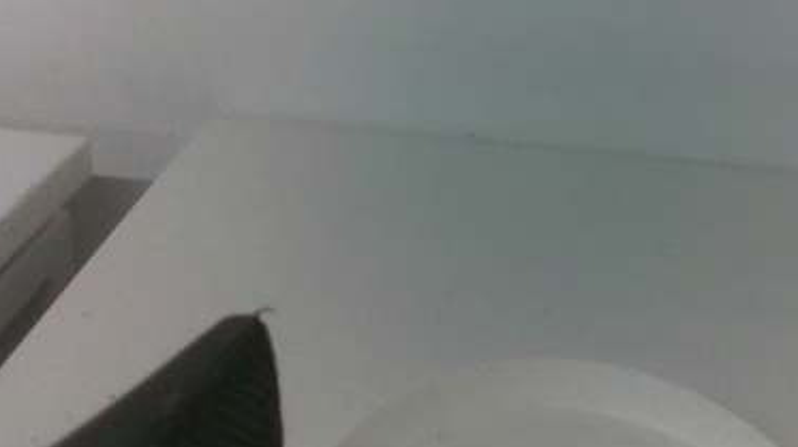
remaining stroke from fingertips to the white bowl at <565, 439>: 225 millimeters.
